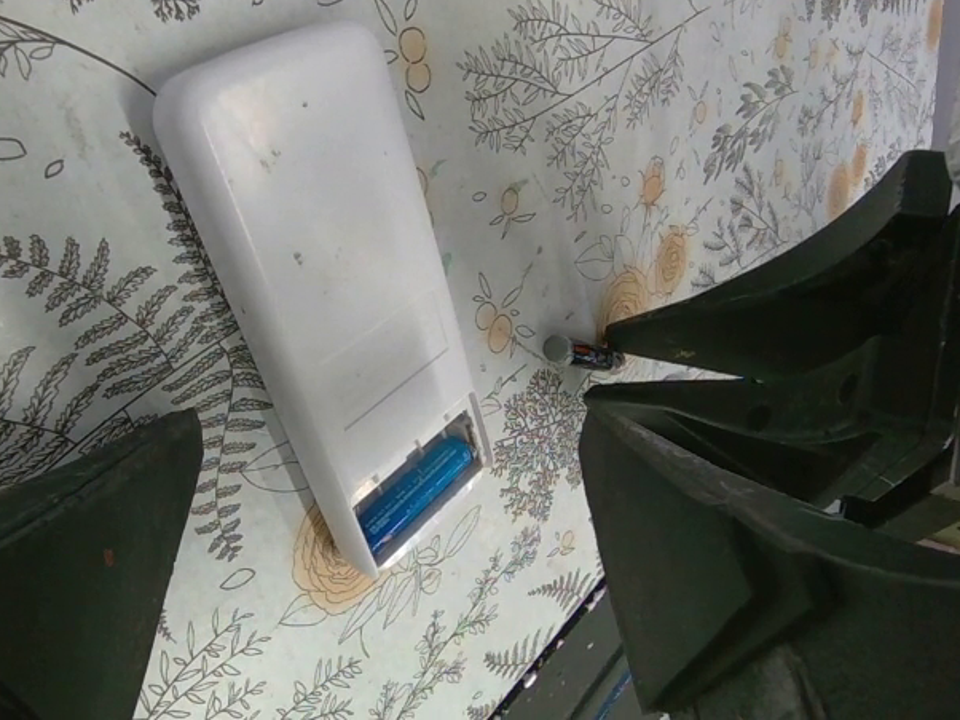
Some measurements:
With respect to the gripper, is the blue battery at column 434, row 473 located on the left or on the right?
right

